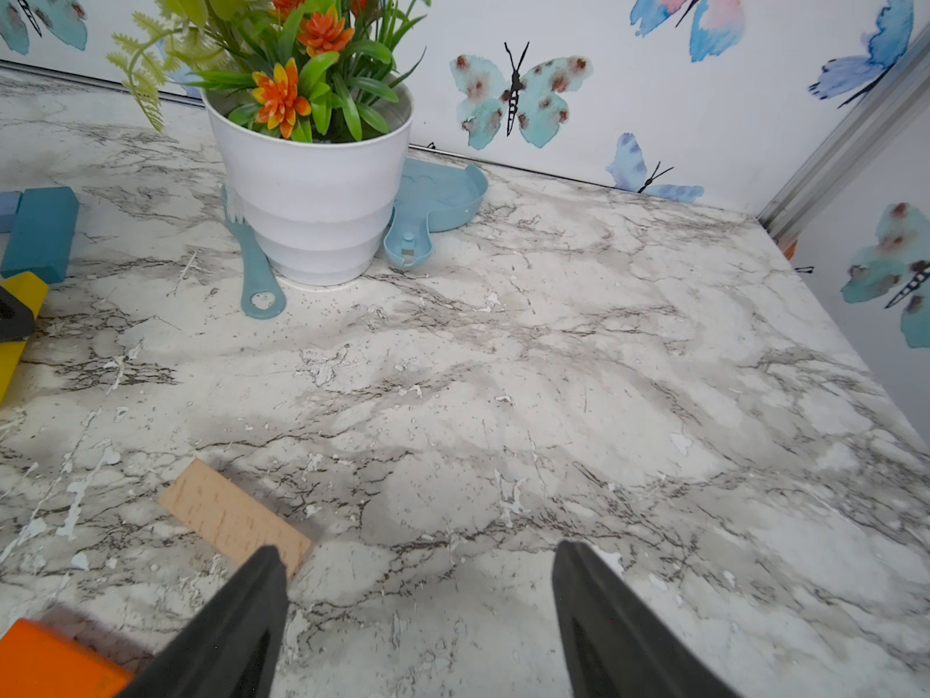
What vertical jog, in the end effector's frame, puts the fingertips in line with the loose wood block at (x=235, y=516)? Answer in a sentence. The TCP, moving up or down in gripper coordinates to center on the loose wood block at (x=235, y=516), needs to go 66 mm down.
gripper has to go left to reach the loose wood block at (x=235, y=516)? Yes
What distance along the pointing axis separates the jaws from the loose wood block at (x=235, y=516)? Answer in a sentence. The loose wood block at (x=235, y=516) lies ahead of the gripper tips, along the gripper axis, by 73 mm.
